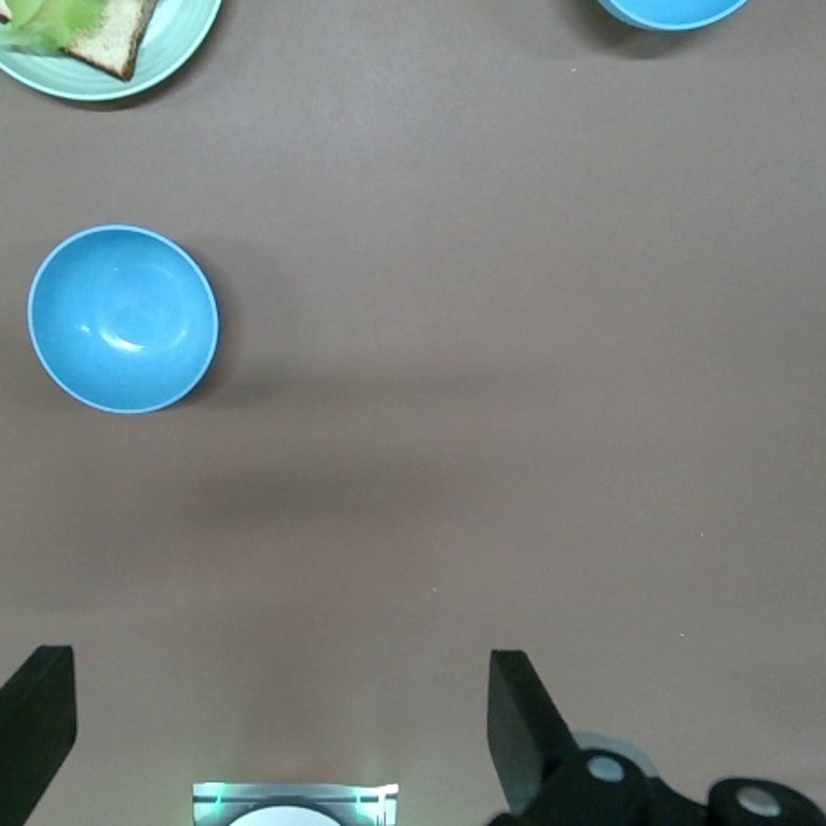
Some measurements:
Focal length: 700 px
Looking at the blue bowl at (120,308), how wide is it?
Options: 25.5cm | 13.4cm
13.4cm
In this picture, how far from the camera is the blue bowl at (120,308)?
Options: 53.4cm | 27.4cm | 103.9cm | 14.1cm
53.4cm
